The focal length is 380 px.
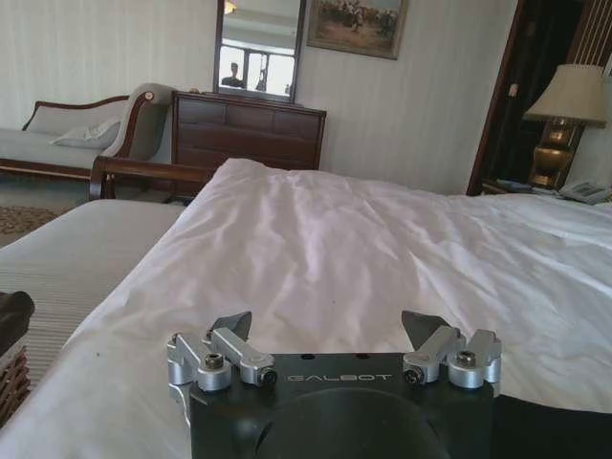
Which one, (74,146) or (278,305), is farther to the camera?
(74,146)

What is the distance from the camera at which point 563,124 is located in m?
2.273

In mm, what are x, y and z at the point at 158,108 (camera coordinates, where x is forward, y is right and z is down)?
(2766, -1097, -931)

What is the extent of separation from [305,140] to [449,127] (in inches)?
57.41

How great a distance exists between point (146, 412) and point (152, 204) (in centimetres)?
127.8

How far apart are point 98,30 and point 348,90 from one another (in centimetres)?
207.3

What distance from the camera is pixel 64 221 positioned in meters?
1.151

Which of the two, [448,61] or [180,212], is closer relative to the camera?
[180,212]

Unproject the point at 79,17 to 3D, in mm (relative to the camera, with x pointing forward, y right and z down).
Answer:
(2921, -1774, -1696)

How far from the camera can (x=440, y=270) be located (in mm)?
688

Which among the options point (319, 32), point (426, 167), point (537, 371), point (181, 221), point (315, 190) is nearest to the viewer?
point (537, 371)

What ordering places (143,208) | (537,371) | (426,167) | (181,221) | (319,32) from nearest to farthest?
1. (537,371)
2. (181,221)
3. (143,208)
4. (319,32)
5. (426,167)

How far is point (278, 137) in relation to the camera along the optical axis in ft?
9.551

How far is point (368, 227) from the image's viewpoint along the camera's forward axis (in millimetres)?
858

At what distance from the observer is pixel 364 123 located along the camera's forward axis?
11.167 feet

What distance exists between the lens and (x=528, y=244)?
98.5 centimetres

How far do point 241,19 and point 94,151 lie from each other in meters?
1.544

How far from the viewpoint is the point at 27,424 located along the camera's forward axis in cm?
24.4

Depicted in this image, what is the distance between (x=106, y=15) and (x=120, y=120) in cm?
103.7

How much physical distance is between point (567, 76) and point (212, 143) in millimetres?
2338

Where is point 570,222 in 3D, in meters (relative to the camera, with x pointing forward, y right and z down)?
(1.146, 0.803, -0.039)

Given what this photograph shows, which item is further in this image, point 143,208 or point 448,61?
point 448,61

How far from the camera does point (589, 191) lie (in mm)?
2038
